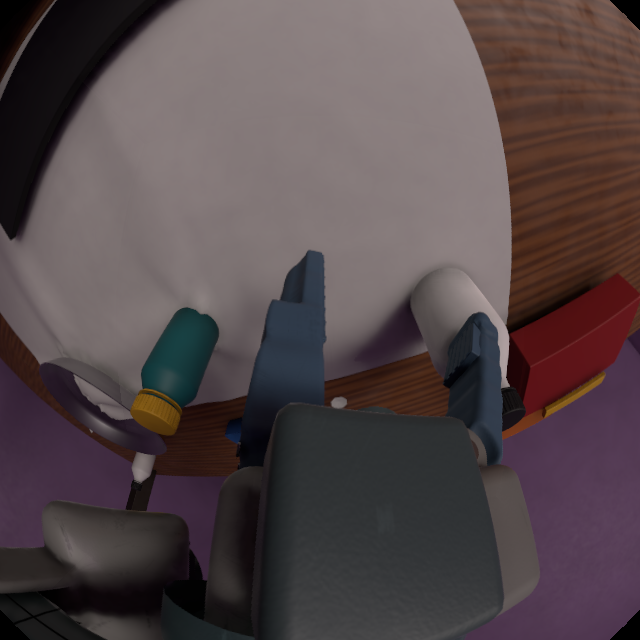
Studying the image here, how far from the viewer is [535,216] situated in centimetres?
17.2

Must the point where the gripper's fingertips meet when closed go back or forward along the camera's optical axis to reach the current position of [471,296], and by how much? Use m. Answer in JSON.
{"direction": "forward", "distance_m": 0.025}

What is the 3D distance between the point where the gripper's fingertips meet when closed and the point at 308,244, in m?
0.07

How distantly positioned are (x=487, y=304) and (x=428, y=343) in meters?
0.06

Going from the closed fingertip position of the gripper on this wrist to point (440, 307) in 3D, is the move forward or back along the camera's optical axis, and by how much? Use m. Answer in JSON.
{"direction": "forward", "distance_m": 0.034}

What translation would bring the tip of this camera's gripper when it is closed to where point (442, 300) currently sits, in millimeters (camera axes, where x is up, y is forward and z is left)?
(-10, 36, -95)

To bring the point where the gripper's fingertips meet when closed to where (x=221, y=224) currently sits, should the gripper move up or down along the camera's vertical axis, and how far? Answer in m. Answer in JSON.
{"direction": "up", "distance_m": 0.053}

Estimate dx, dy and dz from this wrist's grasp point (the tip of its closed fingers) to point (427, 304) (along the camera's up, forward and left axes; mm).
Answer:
(-12, 49, -88)

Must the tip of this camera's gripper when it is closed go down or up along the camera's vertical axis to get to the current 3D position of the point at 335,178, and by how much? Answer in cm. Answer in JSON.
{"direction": "up", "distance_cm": 7.8}

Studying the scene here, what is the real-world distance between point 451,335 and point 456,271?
0.07 m

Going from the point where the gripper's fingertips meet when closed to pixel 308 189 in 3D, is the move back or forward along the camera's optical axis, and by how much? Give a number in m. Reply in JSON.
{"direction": "forward", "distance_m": 0.027}

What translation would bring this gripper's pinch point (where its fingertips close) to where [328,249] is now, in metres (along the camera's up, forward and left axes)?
(0.033, 0.058, -0.008)

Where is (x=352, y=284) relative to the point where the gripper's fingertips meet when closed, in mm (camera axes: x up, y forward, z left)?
(7, 79, -30)

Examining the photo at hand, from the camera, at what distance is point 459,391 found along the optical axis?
0.11 m

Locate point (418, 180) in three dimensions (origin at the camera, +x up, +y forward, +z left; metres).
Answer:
(0.105, 0.167, -0.074)

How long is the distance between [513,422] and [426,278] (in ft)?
0.45

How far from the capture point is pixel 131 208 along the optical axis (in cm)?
17.3

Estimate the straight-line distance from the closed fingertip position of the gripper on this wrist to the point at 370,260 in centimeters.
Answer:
8.1

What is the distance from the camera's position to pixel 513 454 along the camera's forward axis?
4.693 ft

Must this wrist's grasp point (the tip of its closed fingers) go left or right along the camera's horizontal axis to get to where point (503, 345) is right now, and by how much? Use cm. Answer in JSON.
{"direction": "right", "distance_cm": 12.8}
